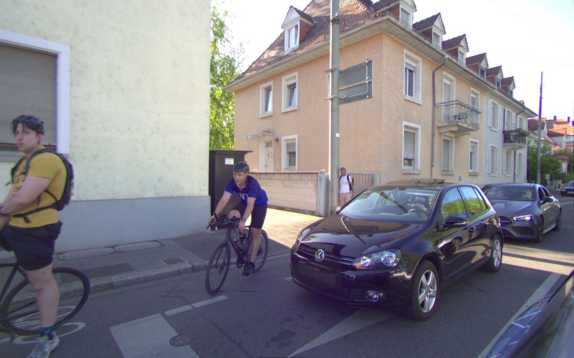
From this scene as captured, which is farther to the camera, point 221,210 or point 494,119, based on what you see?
point 494,119

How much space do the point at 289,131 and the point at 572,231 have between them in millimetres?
11944

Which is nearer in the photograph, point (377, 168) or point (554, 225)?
point (554, 225)

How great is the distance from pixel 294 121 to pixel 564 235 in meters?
11.6

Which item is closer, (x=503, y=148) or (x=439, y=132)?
(x=439, y=132)

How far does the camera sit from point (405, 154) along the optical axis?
13.7 meters

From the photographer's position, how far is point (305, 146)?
15.5 metres

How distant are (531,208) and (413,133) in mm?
7572

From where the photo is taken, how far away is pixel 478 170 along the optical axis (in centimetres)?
1918

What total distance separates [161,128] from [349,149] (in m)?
8.90

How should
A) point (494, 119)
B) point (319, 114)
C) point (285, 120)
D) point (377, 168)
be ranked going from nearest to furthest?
point (377, 168)
point (319, 114)
point (285, 120)
point (494, 119)

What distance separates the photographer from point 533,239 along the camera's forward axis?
7.30 meters

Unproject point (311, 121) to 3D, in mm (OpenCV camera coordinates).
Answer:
(1451, -2646, 15169)

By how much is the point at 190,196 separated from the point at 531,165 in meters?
37.0

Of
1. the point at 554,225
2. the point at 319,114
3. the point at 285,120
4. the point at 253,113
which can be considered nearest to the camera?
the point at 554,225

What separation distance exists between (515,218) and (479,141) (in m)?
15.1

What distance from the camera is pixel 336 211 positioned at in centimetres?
464

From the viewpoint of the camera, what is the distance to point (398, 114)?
42.4 feet

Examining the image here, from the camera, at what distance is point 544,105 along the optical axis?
30782 mm

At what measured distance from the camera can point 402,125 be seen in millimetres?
13100

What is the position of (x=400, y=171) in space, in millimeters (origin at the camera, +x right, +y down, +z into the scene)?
(5128, -172, 13001)

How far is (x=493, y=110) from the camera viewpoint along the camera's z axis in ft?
69.5

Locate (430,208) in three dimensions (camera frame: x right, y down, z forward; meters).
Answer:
(1.96, 0.42, 3.95)
